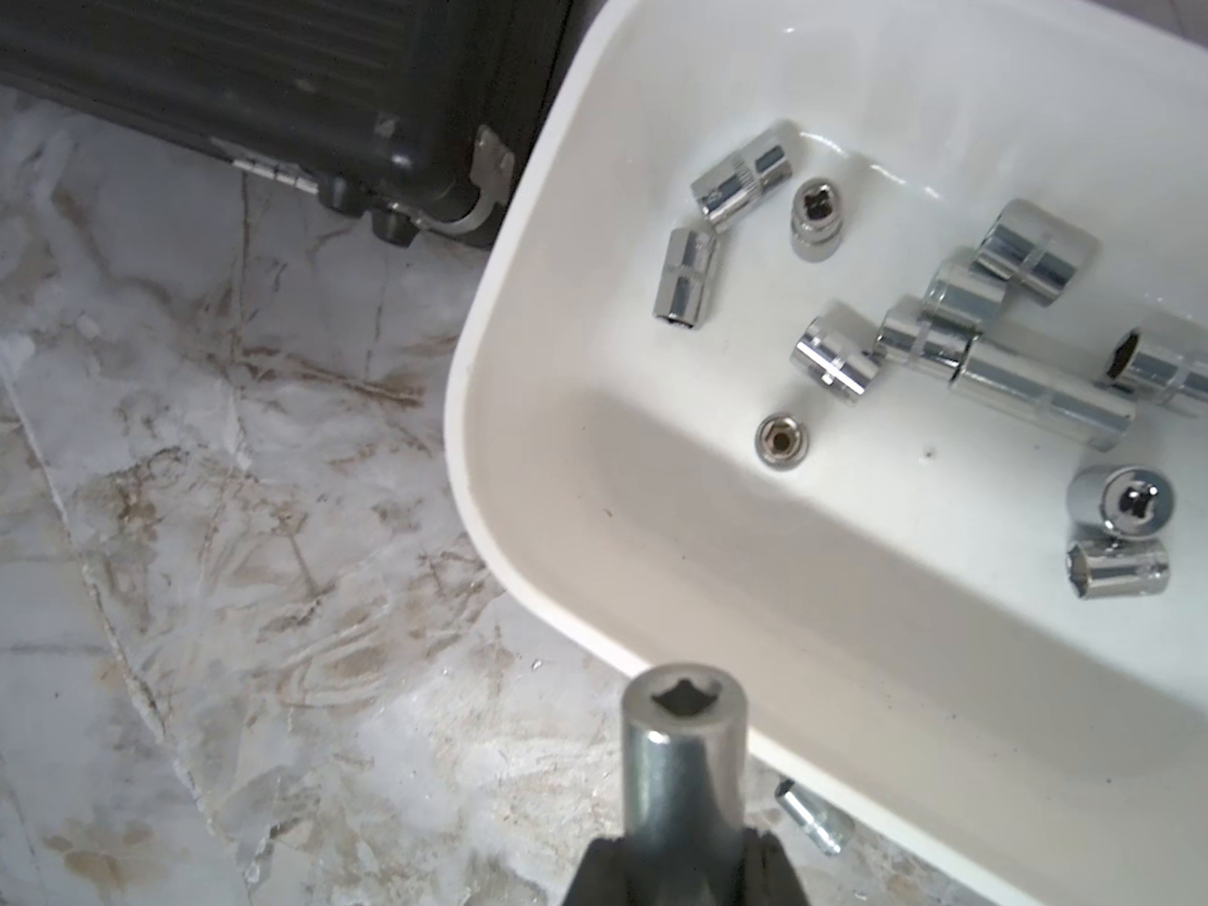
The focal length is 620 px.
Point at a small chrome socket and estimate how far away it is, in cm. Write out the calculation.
Position in the image: (759, 164)
Endpoints: (701, 211), (785, 144)
Size in pixels = sqrt((785 - 701)^2 + (211 - 144)^2) = 107 px
True size ≈ 3.1 cm
Depth = focal length * true size / size in pixels = 620 * 3.1 / 107 = 18.0 cm
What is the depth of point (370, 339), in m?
0.234
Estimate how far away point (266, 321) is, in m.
0.241
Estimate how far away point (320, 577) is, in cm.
24.3
